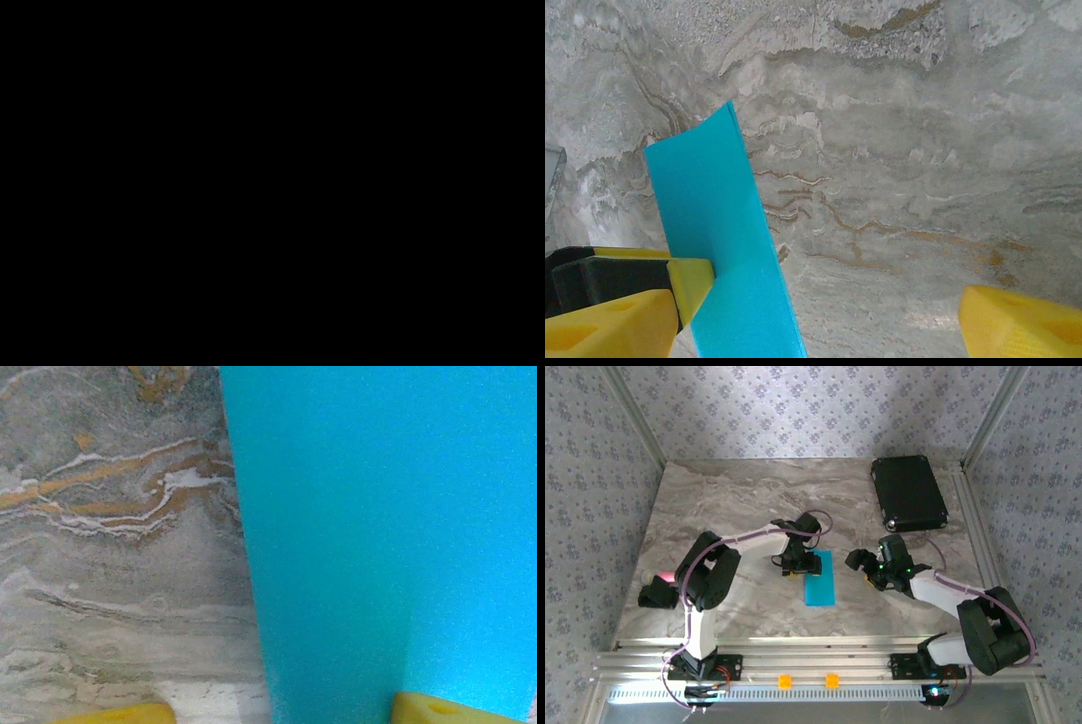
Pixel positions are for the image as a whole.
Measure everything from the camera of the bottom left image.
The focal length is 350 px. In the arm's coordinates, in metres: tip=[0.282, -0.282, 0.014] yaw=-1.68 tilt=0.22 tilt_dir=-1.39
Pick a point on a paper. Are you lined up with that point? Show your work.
Paper: pixel (373, 545)
Going straight down, the gripper lands at: (274, 712)
Gap right in the image ≈ 0.019 m
Gap up in the image ≈ 0.046 m
Image right, in the arm's axes = (cos(yaw), sin(yaw)) = (cos(-1.68), sin(-1.68)) = (-0.109, -0.994)
Image up, in the arm's axes = (-sin(yaw), cos(yaw)) = (0.994, -0.109)
Move = gap right * image right + gap up * image up = 0.019 * (-0.109, -0.994) + 0.046 * (0.994, -0.109) = (0.044, -0.024) m
Target = tip + move = (0.282, -0.282) + (0.044, -0.024) = (0.326, -0.306) m
Distance to move = sqrt(0.044^2 + (-0.024)^2) = 0.050 m
Lined up (within 0.02 m)? 0.050 >= 0.02, so no
